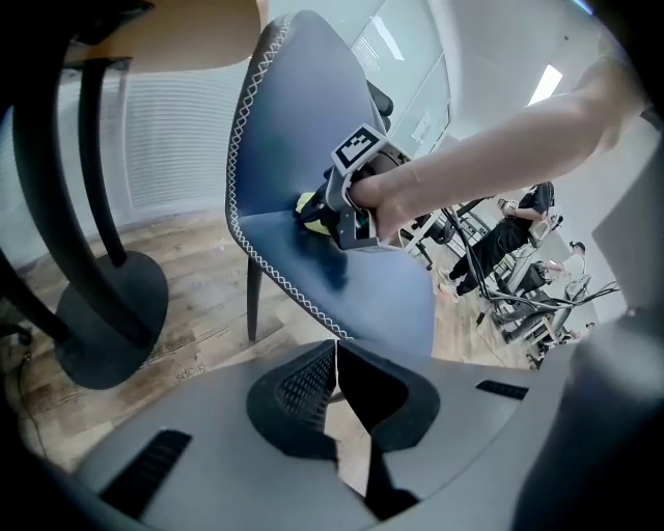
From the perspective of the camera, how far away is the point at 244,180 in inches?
7.31

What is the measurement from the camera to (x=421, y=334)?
232 millimetres

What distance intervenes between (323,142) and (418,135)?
8.463ft

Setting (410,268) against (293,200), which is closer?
(293,200)

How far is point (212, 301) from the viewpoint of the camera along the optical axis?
1.610ft

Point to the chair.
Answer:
[301,114]

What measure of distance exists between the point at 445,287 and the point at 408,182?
1717 millimetres

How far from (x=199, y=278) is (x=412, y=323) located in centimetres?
73.3

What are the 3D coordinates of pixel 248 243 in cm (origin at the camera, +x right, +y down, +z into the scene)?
(-12.2, -3.2, 20.9)

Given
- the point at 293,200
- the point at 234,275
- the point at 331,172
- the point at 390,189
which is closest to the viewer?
the point at 390,189

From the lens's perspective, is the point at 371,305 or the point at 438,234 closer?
the point at 371,305

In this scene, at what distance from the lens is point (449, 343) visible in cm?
95.6

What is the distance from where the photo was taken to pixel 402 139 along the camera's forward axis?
5.146ft

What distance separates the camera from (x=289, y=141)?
0.20 meters

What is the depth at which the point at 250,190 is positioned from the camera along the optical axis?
20.4cm

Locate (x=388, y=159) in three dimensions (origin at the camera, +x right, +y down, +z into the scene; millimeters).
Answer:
(72, -137, 173)

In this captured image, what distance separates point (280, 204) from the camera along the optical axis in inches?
10.94

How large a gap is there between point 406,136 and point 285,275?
2.39 m
